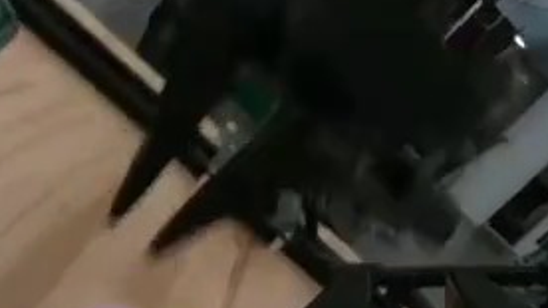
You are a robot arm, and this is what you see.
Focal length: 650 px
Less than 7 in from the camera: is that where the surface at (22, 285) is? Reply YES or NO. NO
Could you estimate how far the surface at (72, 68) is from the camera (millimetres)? roughly 674 mm
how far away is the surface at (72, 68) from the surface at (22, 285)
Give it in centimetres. roughly 32.3 cm
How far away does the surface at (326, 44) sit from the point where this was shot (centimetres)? roughly 20.0 cm
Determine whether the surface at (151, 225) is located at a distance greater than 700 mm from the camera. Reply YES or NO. NO
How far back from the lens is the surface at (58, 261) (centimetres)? roughly 43.9 cm
